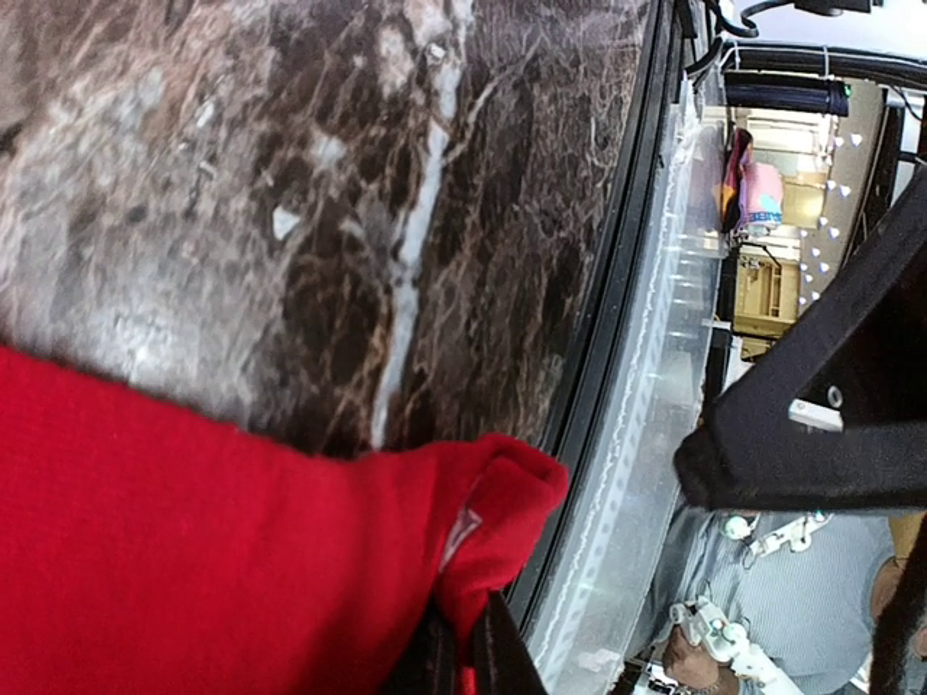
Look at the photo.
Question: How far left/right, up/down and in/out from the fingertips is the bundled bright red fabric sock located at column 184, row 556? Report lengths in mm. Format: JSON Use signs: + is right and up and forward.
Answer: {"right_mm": -29, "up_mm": 47, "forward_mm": -31}

